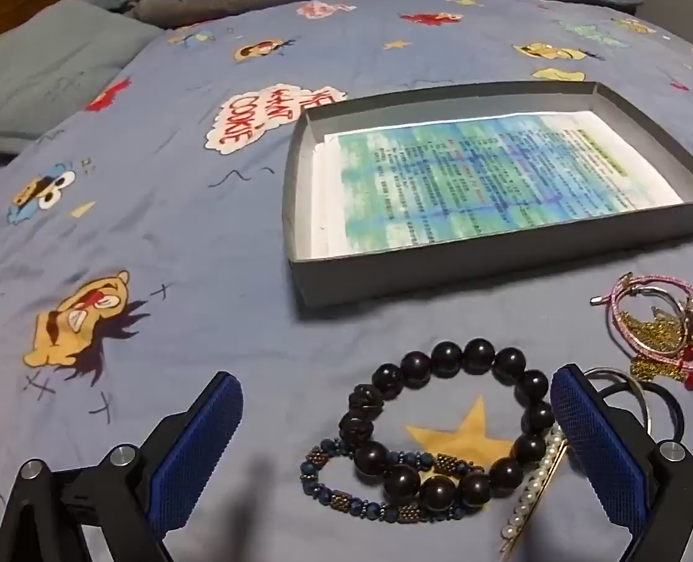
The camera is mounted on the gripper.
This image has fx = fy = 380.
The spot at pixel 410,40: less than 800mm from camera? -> Yes.
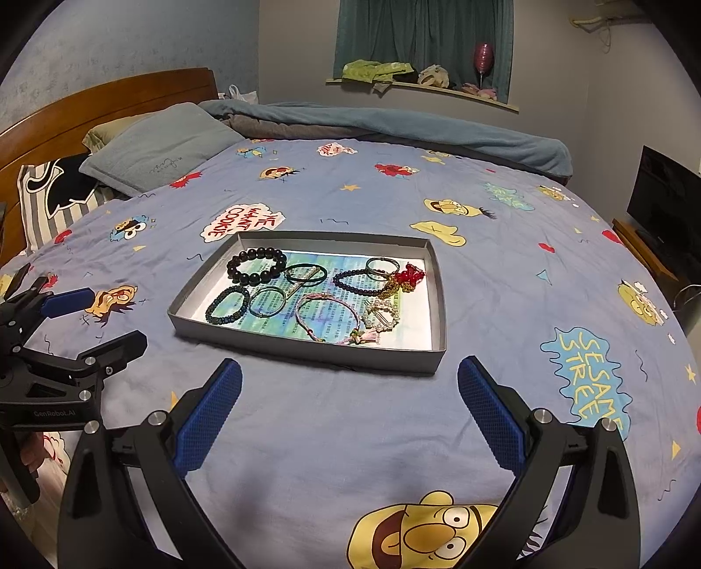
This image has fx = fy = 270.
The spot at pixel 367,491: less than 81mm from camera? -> No.
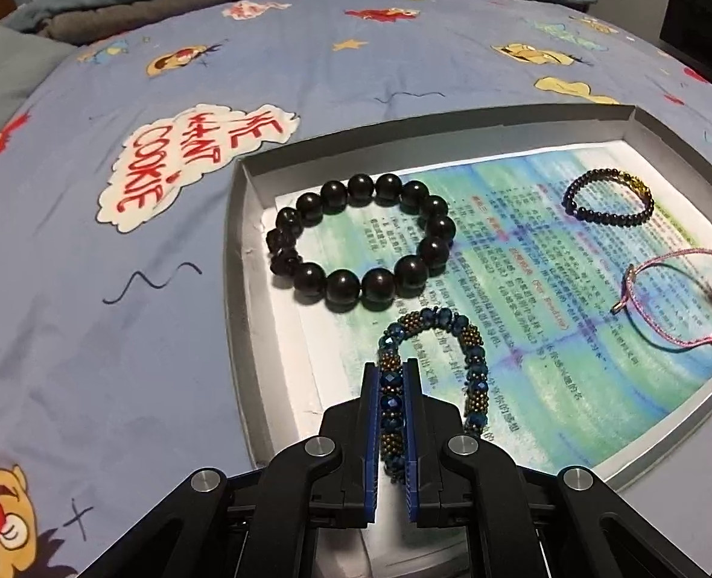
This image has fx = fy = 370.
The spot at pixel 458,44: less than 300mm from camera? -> No.
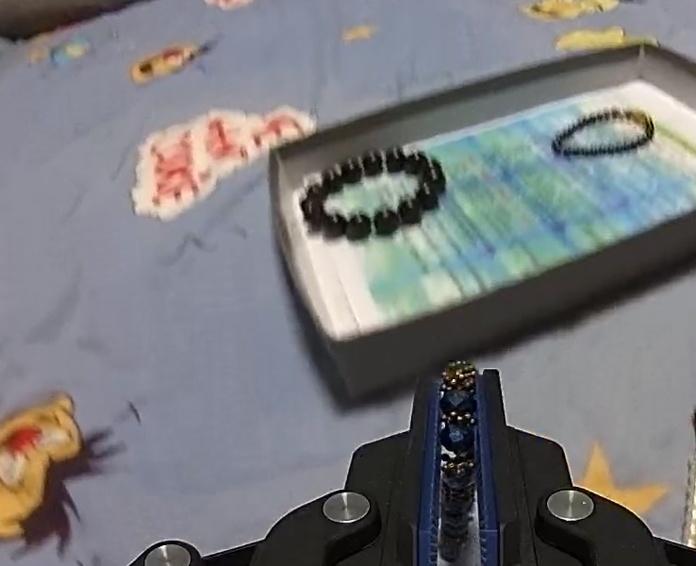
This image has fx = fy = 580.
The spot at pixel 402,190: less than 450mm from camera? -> Yes.
